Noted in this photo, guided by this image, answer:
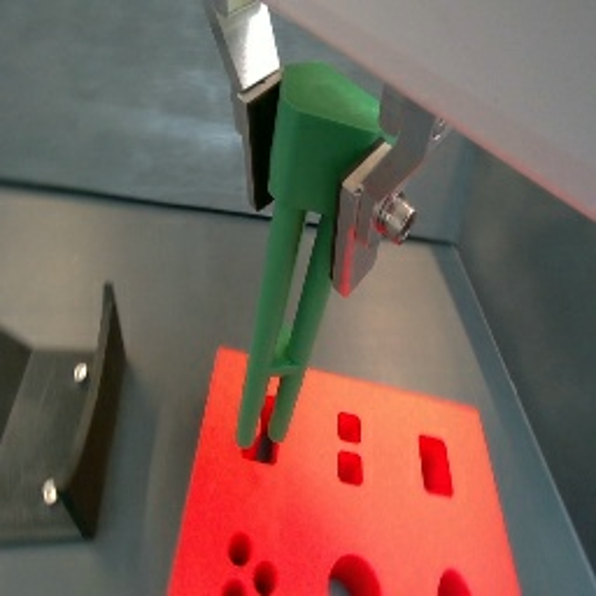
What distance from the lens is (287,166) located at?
0.386ft

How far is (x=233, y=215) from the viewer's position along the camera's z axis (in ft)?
1.515

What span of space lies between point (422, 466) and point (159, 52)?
44.6 centimetres

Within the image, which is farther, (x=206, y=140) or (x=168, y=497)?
(x=206, y=140)

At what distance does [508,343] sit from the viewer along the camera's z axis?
1.370 ft

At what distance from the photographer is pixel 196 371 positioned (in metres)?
0.341

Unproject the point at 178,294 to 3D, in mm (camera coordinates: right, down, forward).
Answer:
(-119, -3, 383)

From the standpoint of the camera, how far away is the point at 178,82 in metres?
0.439

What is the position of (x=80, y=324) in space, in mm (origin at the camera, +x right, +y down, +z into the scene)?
(-200, 19, 343)

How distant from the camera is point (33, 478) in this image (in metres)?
0.263

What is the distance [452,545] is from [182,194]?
1.264ft

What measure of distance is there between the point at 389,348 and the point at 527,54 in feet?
1.184

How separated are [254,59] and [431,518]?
25.3cm

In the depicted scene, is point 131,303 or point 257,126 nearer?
point 257,126

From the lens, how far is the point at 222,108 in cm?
44.9

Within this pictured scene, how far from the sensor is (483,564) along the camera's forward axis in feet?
0.820

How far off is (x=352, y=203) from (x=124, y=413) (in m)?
0.274

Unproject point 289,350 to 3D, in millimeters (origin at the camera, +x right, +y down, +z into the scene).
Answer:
(-1, 19, 178)

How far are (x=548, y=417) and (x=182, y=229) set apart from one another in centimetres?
42.4

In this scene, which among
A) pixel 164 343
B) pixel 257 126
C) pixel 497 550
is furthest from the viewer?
pixel 164 343

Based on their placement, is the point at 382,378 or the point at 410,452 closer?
the point at 410,452

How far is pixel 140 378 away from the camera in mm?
327

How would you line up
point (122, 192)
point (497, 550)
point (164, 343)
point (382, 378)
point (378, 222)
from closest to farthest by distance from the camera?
point (378, 222)
point (497, 550)
point (164, 343)
point (382, 378)
point (122, 192)
